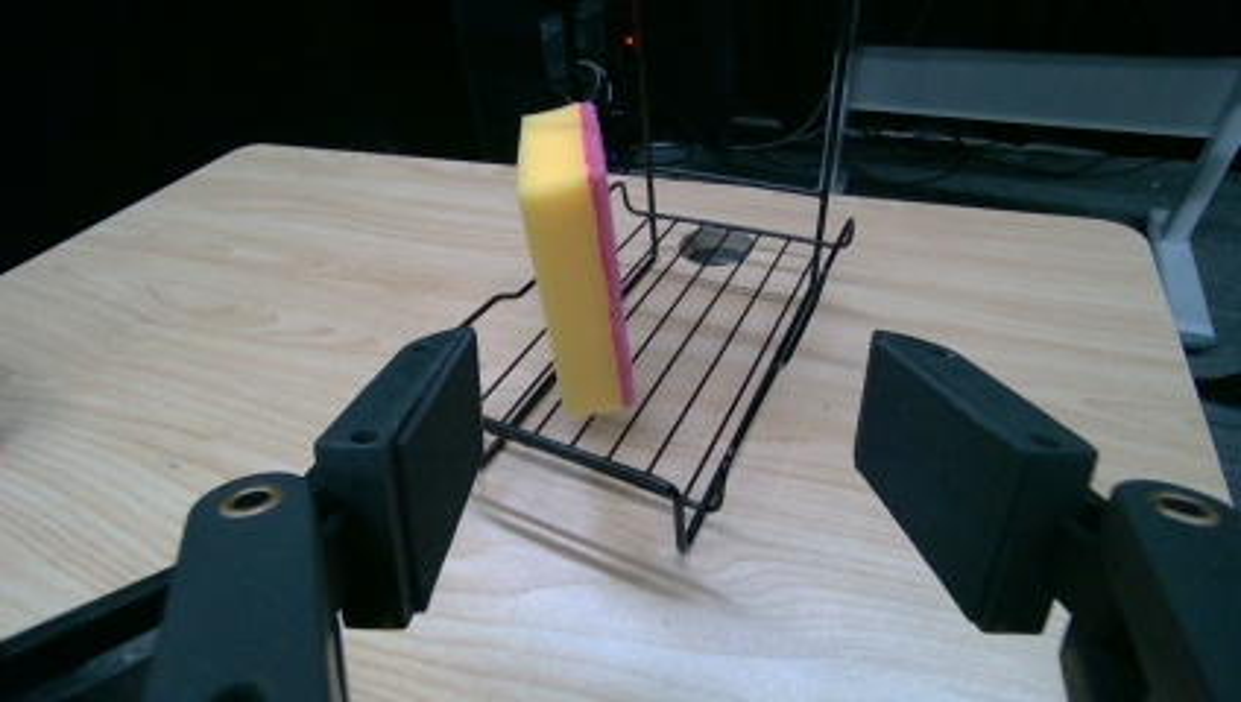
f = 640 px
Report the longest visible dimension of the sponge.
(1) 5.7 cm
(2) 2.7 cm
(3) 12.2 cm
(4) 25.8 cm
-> (3) 12.2 cm
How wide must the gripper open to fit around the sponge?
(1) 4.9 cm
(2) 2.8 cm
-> (2) 2.8 cm
